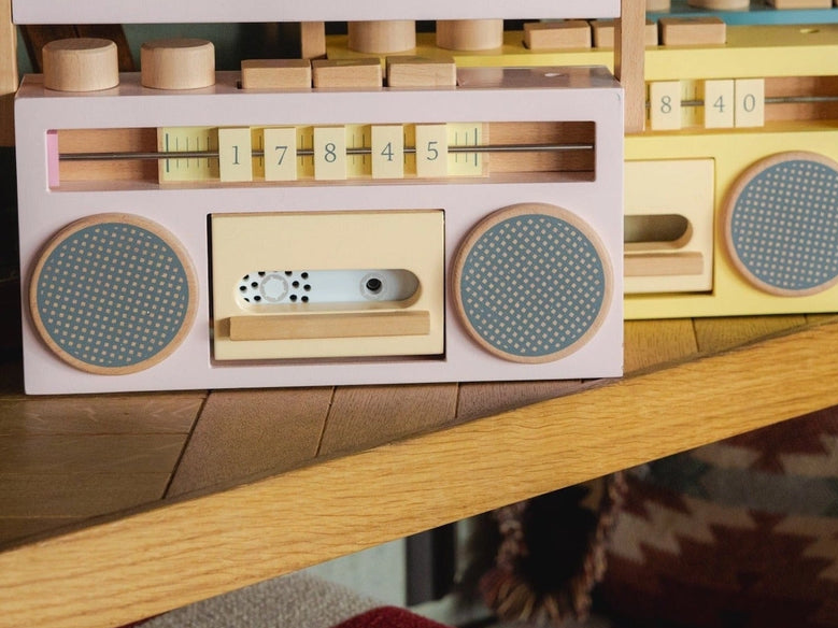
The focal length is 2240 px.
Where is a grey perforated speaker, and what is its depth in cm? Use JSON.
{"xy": [111, 294], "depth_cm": 86.2}
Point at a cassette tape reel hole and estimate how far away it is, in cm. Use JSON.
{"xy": [329, 286], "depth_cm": 88.5}
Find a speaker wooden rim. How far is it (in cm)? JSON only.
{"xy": [181, 285], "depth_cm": 86.4}
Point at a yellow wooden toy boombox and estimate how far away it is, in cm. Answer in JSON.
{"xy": [709, 115], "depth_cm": 92.9}
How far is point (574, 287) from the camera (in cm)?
87.9
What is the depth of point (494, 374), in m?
0.89
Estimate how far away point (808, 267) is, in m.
0.94
